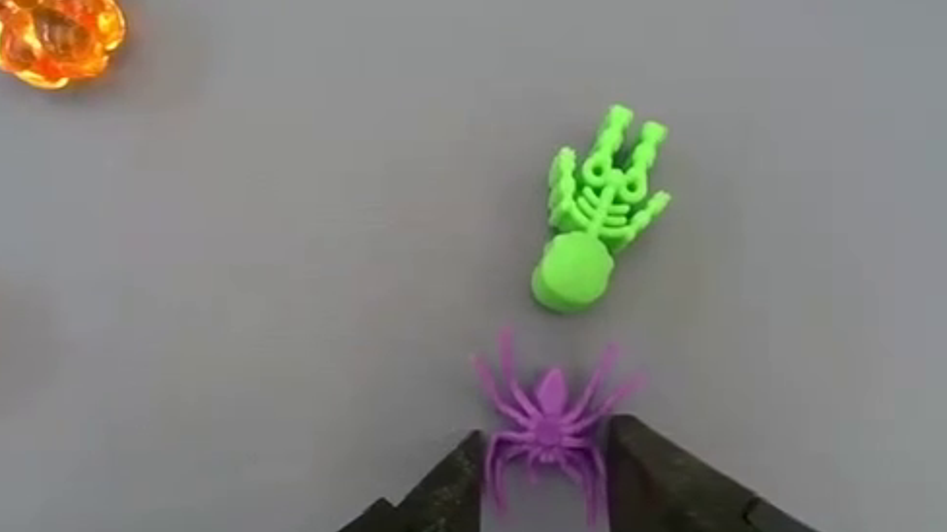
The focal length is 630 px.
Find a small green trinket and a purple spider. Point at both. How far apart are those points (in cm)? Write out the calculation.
Small green trinket: pixel (604, 206), depth ~ 9.9 cm
Purple spider: pixel (557, 424), depth ~ 10.6 cm
Gap across the image ~ 3.6 cm
Depth gap = 10.6 - 9.9 = 0.7 cm
Total distance = sqrt(gap across the image**2 + depth gap**2) = sqrt(3.6**2 + 0.7**2) = 3.7 cm
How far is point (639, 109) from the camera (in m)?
0.112
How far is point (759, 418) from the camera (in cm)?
11.0
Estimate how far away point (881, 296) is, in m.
0.114
